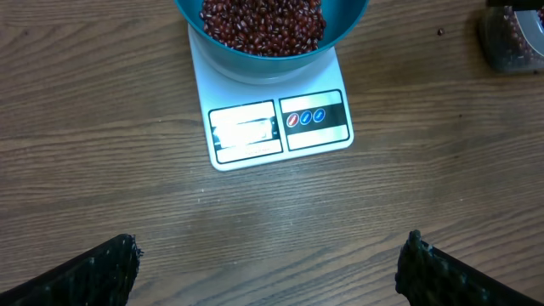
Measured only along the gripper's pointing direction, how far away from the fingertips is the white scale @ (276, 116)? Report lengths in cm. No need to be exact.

20 cm

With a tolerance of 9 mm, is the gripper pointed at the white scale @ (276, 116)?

no

